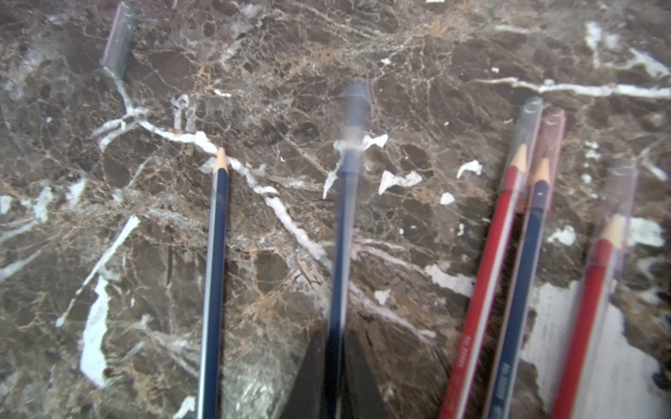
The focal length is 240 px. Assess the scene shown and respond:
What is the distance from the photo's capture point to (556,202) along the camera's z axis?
107 mm

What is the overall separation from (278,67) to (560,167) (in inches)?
5.95

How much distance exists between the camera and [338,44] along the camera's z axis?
5.31 inches

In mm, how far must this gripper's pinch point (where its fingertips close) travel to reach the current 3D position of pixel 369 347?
15

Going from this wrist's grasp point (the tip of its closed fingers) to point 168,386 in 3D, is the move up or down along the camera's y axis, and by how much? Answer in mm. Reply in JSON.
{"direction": "down", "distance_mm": 19}

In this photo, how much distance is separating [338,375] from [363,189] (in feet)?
0.244

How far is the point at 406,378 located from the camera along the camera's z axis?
0.094 metres

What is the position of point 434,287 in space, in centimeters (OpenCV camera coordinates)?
(4.4, 3.1, 10.2)

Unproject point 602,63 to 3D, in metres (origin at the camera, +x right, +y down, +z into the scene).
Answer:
(0.139, -0.071, 0.121)

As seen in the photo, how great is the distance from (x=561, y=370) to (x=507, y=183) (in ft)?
0.235

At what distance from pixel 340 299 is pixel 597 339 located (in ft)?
0.330

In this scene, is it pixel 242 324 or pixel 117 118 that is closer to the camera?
pixel 242 324

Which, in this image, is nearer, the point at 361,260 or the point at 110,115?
the point at 361,260

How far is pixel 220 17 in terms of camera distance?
14.6 centimetres

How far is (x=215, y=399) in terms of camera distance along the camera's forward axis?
94 millimetres

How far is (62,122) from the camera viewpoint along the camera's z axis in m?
0.135

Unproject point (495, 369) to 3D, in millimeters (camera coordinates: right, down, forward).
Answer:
(61, 56, 88)

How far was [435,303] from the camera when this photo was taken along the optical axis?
3.94 inches

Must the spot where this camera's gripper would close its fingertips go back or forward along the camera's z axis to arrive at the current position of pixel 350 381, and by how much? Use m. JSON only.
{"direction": "back", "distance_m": 0.023}

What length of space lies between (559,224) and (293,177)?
0.405 feet

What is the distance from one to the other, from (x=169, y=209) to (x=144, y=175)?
0.024m

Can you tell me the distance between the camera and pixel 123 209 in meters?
0.120

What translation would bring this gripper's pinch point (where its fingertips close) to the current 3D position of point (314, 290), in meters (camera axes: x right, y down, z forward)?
(-0.009, -0.018, 0.009)

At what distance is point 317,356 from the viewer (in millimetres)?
77

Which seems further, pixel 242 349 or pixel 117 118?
pixel 117 118
